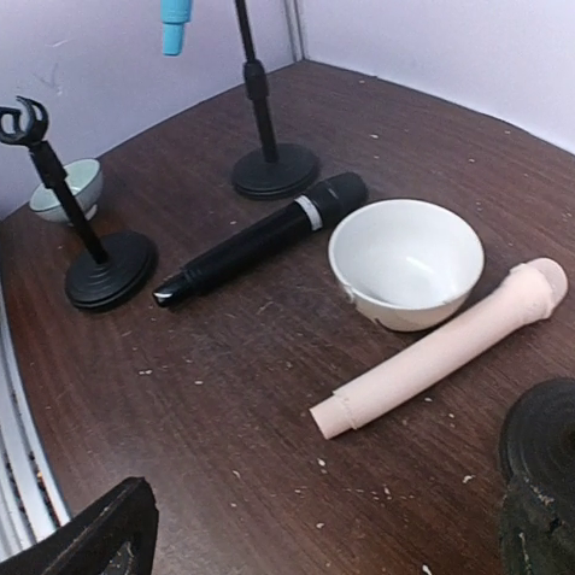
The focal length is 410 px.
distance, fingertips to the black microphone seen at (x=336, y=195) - 13.3 inches.
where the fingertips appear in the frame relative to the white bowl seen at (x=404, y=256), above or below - Below.
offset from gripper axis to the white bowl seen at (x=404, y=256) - 2.8 inches to the right and 1.2 inches down.
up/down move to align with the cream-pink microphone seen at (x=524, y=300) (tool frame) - 1.5 inches down.
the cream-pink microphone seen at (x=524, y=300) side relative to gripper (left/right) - Right.
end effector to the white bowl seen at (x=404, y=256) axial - 10.6 inches.
